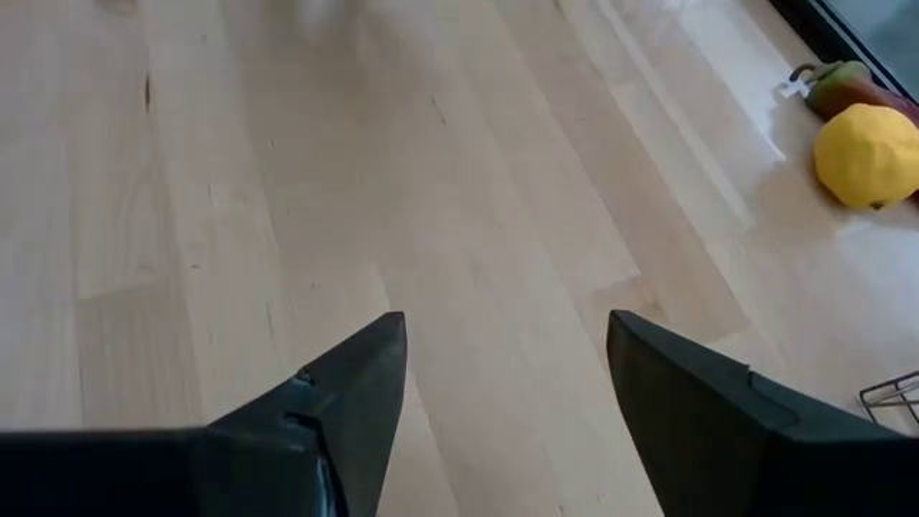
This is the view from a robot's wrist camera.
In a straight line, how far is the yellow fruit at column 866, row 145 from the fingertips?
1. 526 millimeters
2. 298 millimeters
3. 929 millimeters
2

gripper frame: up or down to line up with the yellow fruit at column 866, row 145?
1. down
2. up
2

